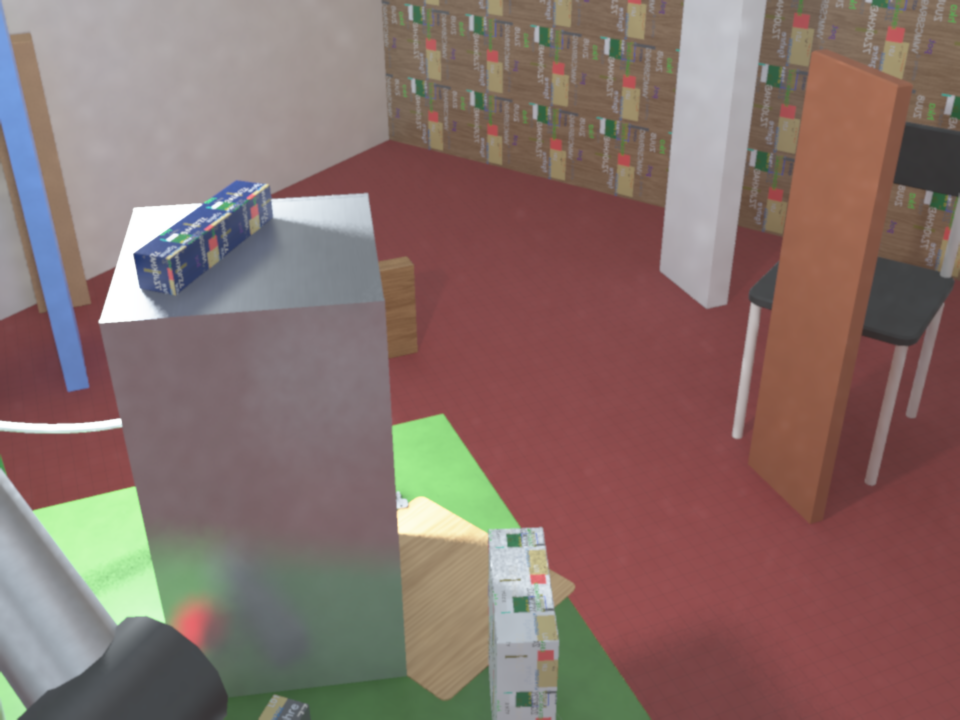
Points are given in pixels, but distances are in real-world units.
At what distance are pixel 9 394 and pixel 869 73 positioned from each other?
8.435 ft

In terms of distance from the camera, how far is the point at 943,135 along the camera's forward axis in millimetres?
2753

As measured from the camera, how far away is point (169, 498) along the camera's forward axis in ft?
3.552

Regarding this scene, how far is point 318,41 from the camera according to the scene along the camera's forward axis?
14.943ft

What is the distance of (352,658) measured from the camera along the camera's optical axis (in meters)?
1.237

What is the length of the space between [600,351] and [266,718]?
242.1cm

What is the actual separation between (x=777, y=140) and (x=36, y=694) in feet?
12.596

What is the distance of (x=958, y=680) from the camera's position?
2303 millimetres

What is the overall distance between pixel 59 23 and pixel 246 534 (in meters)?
2.953

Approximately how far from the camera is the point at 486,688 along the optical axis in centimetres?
125.2

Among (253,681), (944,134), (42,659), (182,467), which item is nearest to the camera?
(42,659)

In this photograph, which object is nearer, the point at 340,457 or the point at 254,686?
the point at 340,457

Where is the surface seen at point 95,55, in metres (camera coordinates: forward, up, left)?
(3.673, 1.040, 1.314)

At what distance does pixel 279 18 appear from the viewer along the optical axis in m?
4.330

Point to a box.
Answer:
[202, 237]

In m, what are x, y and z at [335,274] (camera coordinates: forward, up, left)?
(1.050, 0.084, 0.141)

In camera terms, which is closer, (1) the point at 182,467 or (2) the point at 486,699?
(1) the point at 182,467

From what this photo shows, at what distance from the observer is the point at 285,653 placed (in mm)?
1217
